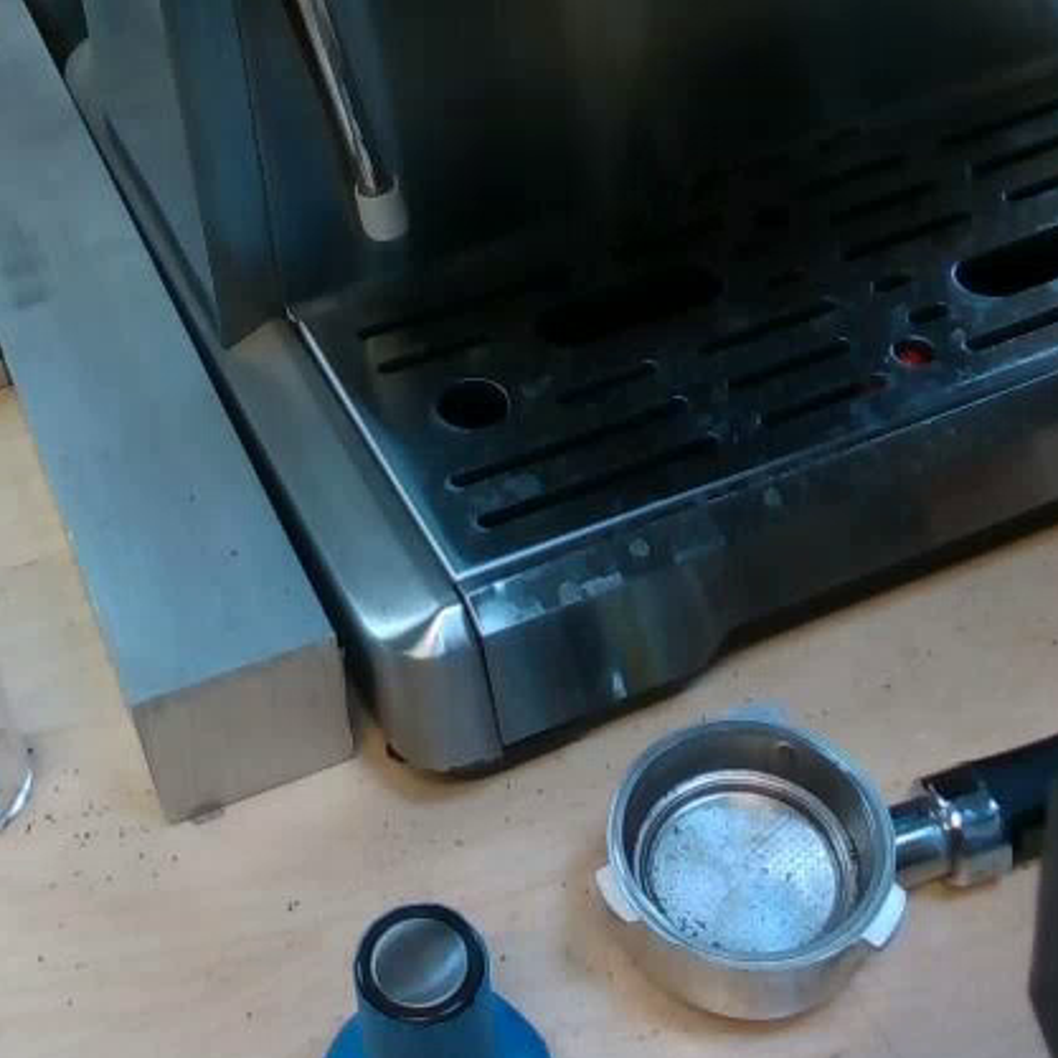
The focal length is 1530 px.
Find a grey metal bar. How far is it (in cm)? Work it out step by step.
Position in the image: (123, 473)
Endpoints: (8, 371), (175, 310)
Size in pixels = √((175 - 8)² + (371 - 310)²) = 178 px
Physical size ≈ 5.0 cm
Depth = focal length × physical size / size in pixels = 1530 × 5.0 / 178 = 43.0 cm
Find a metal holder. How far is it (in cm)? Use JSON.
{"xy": [752, 861], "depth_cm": 35.0}
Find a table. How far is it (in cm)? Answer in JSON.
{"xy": [186, 934], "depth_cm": 36.8}
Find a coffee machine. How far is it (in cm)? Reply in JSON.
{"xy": [693, 427], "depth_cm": 39.1}
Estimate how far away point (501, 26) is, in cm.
39.9
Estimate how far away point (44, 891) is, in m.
0.378
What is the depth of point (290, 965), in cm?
36.0
